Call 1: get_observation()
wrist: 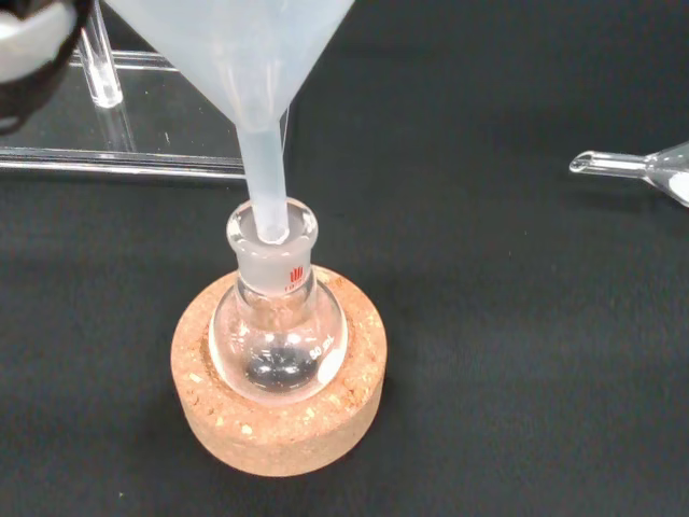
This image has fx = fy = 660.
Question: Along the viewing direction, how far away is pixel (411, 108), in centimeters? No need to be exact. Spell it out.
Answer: Thirty-nine centimetres.

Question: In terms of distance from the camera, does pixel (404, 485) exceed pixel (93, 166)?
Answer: No.

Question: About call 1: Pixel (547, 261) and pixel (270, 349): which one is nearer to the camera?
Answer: Pixel (270, 349).

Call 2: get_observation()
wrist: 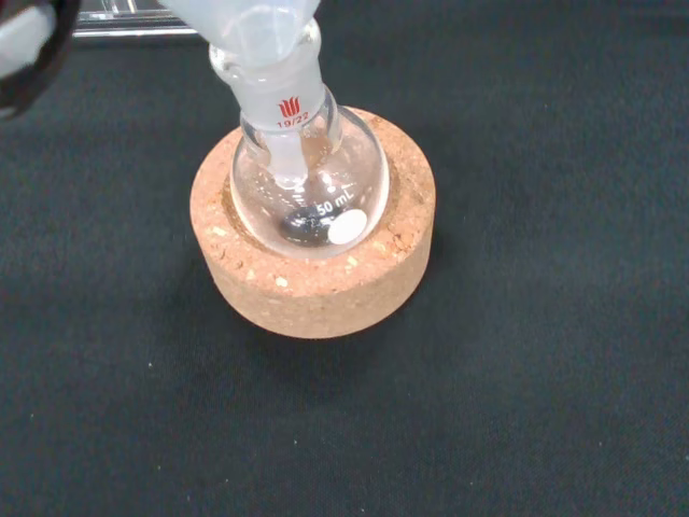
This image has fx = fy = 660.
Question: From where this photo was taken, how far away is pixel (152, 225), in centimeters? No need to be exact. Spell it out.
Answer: Twenty-four centimetres.

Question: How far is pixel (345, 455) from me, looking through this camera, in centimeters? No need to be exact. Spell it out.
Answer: Nineteen centimetres.

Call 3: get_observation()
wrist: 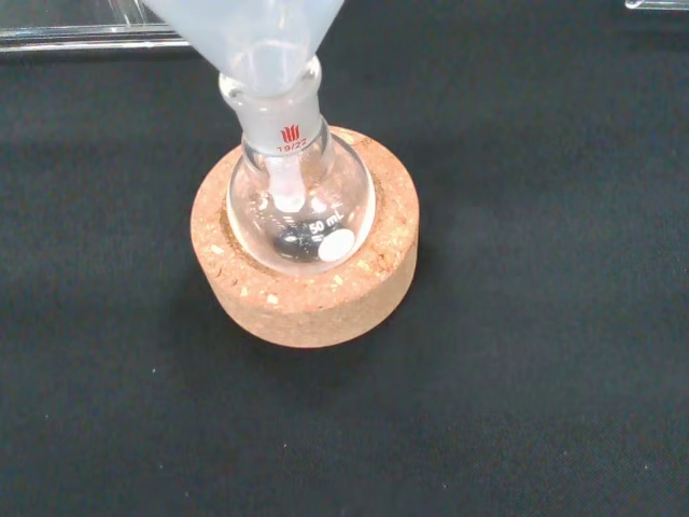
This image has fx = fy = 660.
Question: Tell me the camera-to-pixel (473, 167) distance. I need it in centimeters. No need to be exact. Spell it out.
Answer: Twenty-seven centimetres.

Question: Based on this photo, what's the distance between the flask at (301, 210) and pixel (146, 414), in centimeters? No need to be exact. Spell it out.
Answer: Nine centimetres.

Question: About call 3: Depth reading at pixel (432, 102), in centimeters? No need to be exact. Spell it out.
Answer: Twenty-nine centimetres.

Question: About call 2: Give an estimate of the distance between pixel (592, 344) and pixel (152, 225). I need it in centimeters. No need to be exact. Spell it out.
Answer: Sixteen centimetres.

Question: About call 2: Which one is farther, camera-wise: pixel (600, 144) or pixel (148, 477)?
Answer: Pixel (600, 144).

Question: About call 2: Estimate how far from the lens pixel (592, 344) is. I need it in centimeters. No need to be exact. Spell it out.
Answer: Twenty-one centimetres.

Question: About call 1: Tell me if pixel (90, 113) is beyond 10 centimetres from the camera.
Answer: Yes.

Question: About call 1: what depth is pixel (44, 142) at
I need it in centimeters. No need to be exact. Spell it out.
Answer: Thirty-five centimetres.

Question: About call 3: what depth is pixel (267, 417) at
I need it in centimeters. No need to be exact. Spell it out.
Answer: Twenty-two centimetres.

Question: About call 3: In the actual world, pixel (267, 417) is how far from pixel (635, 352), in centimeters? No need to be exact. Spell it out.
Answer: Twelve centimetres.

